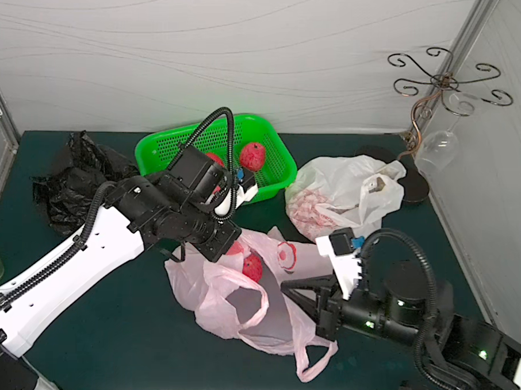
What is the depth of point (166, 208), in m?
0.504
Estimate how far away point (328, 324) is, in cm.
57.3
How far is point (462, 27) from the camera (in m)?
1.010
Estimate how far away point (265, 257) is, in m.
0.741
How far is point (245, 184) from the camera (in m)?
0.651
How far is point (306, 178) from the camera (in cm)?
108.0
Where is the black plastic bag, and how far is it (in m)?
(83, 173), 0.976 m
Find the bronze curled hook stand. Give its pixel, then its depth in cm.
(458, 99), 83.1 cm
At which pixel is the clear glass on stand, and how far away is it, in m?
(440, 145), 0.892 m
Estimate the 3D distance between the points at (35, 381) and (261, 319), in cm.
30.7
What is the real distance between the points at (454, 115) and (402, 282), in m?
0.481
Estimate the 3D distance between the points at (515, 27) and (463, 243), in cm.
51.7
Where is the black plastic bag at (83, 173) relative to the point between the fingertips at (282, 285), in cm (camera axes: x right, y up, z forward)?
-39.9, 17.9, 31.7
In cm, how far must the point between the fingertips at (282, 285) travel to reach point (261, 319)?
7.5
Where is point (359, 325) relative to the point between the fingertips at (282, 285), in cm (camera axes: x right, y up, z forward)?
8.6, -3.0, -9.0
